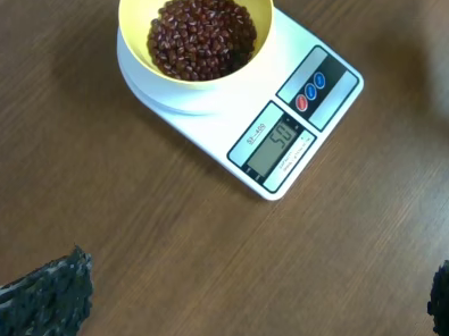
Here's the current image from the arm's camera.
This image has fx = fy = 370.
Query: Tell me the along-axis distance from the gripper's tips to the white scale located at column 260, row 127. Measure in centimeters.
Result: Still 23.9 cm.
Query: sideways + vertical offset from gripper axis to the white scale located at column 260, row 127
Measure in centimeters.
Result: Go 0.6 cm left and 5.8 cm down.
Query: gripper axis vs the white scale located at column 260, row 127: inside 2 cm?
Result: no
